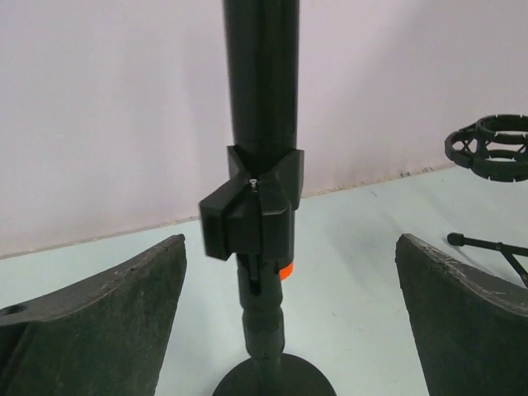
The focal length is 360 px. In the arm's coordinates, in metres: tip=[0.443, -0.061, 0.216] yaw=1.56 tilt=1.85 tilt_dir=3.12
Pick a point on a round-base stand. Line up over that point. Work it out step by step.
Round-base stand: pixel (311, 377)
Spot straight below the gripper: (291, 243)
Gap right in the image ≈ 0.008 m
Gap up in the image ≈ 0.055 m, after correcting for the viewing angle (in raw pixels, the point is below the landing spot)
Image right, in the arm's axes = (cos(yaw), sin(yaw)) = (cos(1.56), sin(1.56)) = (0.011, 1.000)
Image up, in the arm's axes = (-sin(yaw), cos(yaw)) = (-1.000, 0.011)
Move = gap right × image right + gap up × image up = 0.008 × (0.011, 1.000) + 0.055 × (-1.000, 0.011) = (-0.055, 0.009) m
Goal = tip + move = (0.443, -0.061) + (-0.055, 0.009) = (0.388, -0.052) m
Distance to move = √((-0.055)² + 0.009²) = 0.056 m
Lined up before the move (within 0.02 m)? 0.056 ≥ 0.02, so no
